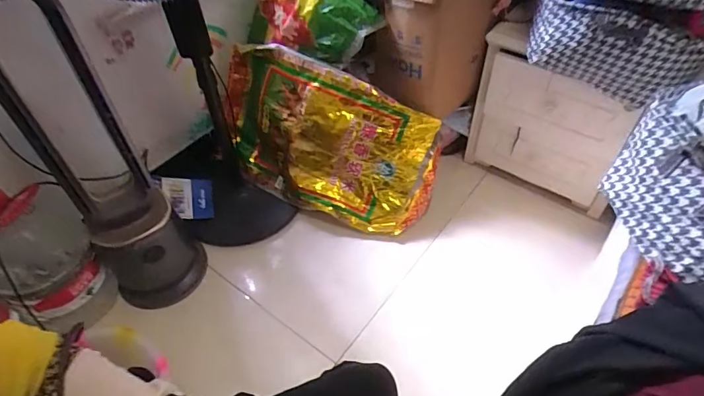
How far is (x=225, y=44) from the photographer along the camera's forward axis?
1.455m

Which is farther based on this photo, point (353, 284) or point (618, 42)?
point (353, 284)

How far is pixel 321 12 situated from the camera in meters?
1.279

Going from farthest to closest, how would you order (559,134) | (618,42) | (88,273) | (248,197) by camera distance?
(248,197), (559,134), (88,273), (618,42)

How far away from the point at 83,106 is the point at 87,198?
0.261 metres

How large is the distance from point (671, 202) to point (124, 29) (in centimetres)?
130.7

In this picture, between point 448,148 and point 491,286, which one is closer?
point 491,286

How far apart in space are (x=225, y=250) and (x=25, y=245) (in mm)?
502

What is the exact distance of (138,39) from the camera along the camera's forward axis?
4.153 ft

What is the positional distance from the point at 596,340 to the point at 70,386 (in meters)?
0.595

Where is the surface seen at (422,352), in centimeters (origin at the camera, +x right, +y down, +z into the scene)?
(19.6, 43.1, 127.1)

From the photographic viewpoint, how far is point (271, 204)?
1485 mm

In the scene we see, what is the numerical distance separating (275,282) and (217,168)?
445 mm

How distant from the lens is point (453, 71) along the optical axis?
1483 mm

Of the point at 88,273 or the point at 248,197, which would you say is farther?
the point at 248,197

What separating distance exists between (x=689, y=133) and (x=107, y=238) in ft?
3.723

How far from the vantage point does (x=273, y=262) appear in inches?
54.07

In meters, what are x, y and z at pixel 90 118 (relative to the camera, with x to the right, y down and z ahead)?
(-0.658, -0.200, 1.148)

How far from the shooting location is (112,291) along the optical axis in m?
1.294

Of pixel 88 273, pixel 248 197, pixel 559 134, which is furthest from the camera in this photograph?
pixel 248 197

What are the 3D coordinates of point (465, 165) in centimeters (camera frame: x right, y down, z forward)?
(38.6, -10.8, 154.6)

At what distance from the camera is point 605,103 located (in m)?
1.134

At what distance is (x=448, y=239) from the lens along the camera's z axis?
140.0 cm
